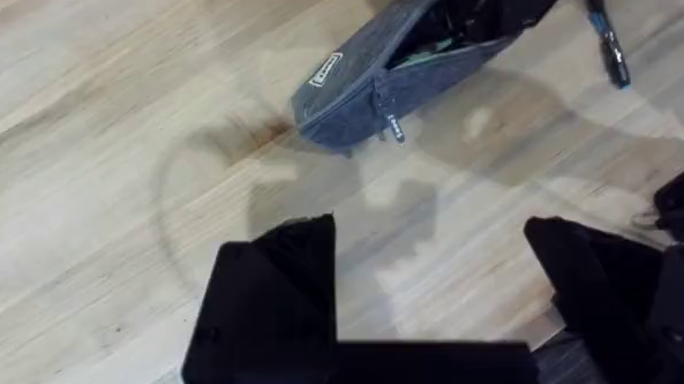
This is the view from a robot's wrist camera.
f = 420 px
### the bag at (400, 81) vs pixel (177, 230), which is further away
pixel (177, 230)

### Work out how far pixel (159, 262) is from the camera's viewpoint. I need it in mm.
around 411mm

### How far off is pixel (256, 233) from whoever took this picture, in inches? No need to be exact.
around 17in

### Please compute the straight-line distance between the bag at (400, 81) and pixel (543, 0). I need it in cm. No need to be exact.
around 12cm

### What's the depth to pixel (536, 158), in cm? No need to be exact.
around 47cm

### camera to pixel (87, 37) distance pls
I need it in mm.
around 392mm

